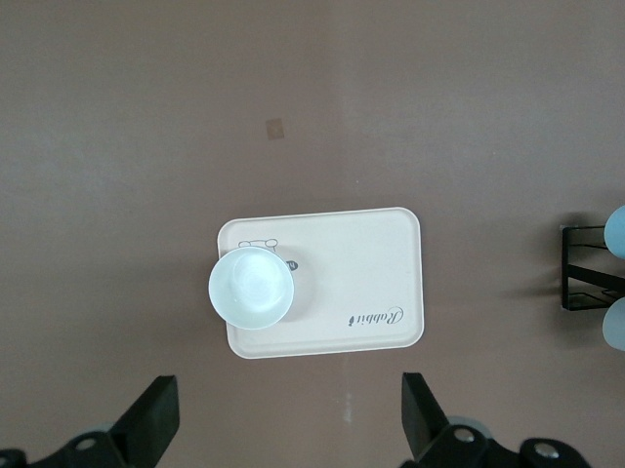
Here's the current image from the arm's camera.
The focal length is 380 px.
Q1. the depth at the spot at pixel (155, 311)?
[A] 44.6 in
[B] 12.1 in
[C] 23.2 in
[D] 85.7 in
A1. C

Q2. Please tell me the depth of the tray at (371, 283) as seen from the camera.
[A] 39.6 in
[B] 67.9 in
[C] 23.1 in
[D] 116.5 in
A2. C

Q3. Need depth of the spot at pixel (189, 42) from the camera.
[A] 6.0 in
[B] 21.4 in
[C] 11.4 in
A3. B

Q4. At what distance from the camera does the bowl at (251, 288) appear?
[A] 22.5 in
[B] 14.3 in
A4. A

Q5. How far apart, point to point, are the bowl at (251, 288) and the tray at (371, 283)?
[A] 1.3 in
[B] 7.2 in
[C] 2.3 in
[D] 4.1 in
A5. B

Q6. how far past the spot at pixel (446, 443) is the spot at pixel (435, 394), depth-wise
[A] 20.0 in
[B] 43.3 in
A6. A

